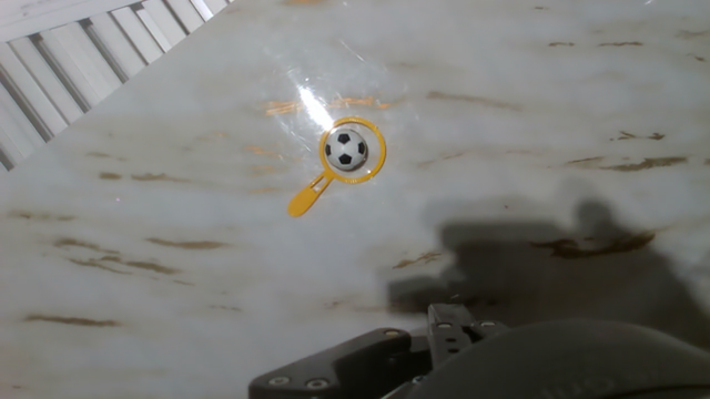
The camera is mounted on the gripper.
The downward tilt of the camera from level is 86°.
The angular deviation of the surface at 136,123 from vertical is 90°.
